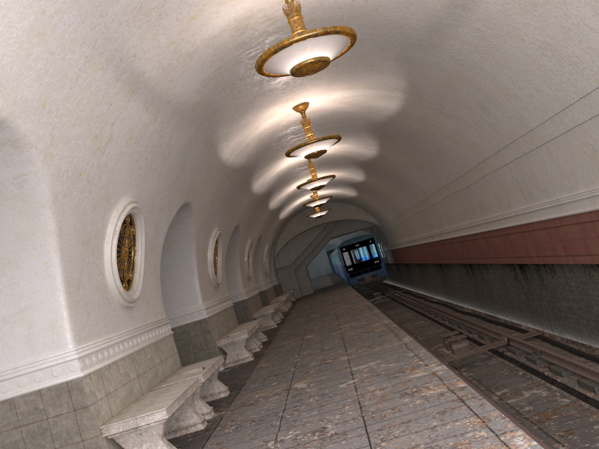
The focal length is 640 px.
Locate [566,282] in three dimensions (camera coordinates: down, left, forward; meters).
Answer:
(0.88, -4.00, 9.71)

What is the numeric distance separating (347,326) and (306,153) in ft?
12.0

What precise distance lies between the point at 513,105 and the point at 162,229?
4989 millimetres

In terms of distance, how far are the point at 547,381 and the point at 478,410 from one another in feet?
15.8

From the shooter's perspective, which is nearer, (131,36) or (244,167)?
(131,36)

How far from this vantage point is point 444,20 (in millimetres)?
7171

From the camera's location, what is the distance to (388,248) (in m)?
31.5

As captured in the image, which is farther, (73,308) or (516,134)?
(516,134)

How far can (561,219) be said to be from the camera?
350 inches

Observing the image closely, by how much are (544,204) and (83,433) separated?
22.6 feet

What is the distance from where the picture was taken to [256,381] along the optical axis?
347 inches

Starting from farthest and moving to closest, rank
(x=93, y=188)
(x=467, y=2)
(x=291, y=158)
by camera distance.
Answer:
(x=291, y=158)
(x=467, y=2)
(x=93, y=188)

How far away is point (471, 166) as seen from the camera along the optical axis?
11737 millimetres

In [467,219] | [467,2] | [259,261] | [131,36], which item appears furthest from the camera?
[259,261]

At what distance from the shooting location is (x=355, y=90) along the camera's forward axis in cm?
1057

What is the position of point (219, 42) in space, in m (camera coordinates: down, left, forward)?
(-1.94, 0.85, 6.76)

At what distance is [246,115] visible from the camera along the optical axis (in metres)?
9.85

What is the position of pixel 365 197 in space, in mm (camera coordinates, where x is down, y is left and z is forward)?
(-1061, -2609, 25171)

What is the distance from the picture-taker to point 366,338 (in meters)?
9.92

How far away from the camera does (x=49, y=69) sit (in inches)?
177

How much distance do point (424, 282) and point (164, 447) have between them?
63.4 feet

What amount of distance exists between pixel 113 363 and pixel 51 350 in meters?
0.90

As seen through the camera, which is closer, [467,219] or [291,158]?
[467,219]
